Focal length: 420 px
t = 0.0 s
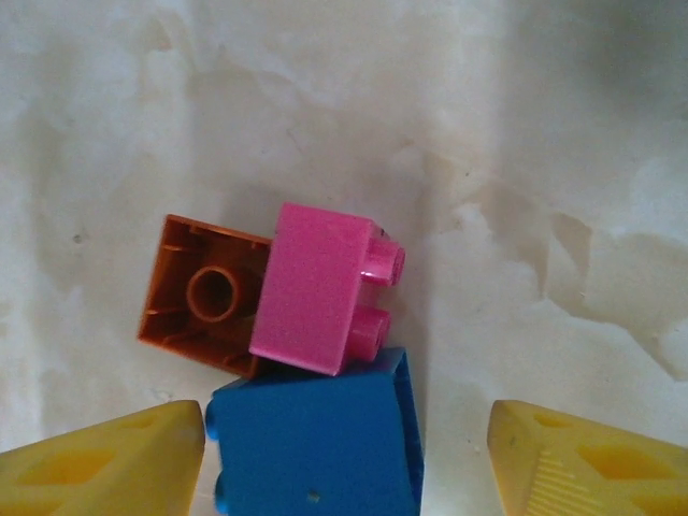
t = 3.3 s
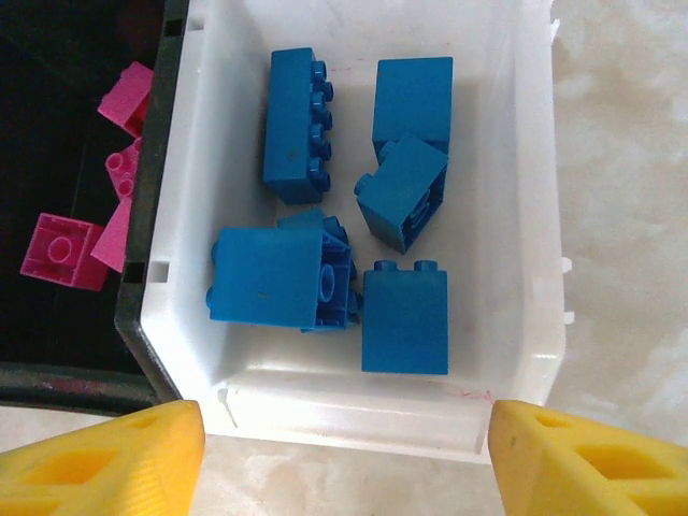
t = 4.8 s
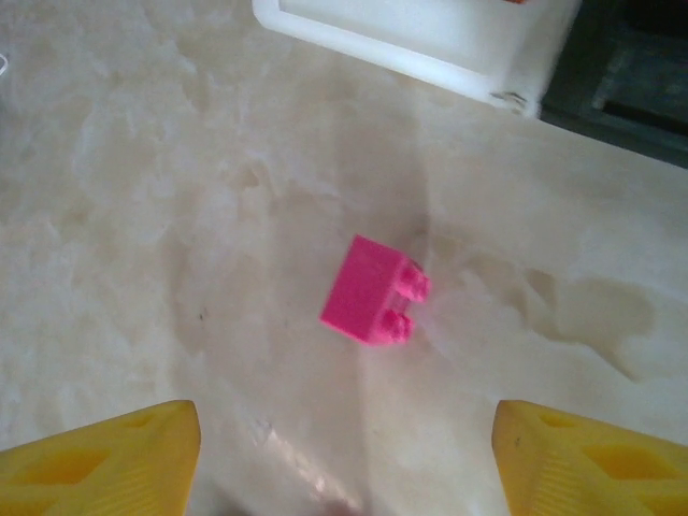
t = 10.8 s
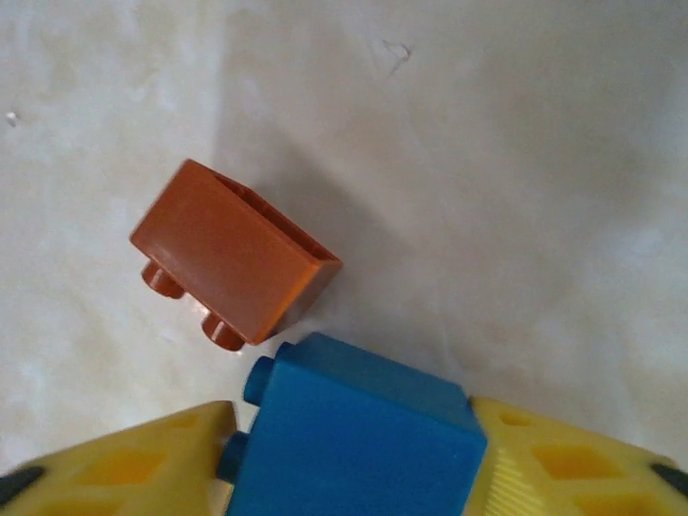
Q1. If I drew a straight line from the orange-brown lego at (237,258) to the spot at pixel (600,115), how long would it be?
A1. 87 millimetres

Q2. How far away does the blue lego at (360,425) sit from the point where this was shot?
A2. 73 millimetres

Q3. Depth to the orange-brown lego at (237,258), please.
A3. 75 millimetres

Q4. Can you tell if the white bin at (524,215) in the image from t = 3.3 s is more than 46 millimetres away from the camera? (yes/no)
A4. yes

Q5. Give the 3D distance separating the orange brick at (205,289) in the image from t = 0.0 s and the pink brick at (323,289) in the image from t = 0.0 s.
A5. 37 millimetres

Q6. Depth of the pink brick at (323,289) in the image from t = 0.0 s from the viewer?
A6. 83 millimetres

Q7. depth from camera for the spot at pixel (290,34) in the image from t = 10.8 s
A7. 106 millimetres

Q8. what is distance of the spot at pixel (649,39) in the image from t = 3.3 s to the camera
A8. 195 millimetres

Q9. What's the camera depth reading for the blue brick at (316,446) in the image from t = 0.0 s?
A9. 83 millimetres

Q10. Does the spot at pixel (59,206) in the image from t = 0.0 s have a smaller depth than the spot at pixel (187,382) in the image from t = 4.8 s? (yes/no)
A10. yes

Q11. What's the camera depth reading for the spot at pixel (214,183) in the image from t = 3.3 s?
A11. 150 millimetres

